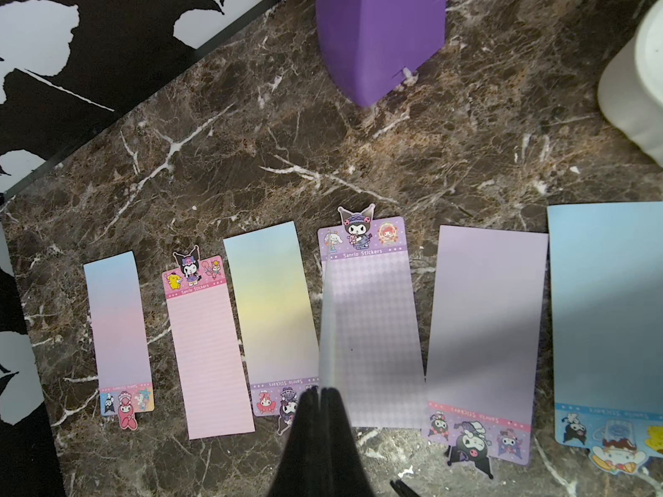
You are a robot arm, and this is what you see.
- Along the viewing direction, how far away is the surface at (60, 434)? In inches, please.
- Around 15.8 in.
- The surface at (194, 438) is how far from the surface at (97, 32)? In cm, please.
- Around 48.6 cm.
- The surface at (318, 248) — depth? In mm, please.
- Around 328 mm.
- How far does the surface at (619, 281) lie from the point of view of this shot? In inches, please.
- Around 10.7 in.
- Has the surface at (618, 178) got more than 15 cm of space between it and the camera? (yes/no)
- Yes.
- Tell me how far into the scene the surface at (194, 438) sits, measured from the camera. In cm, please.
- Around 35.5 cm.
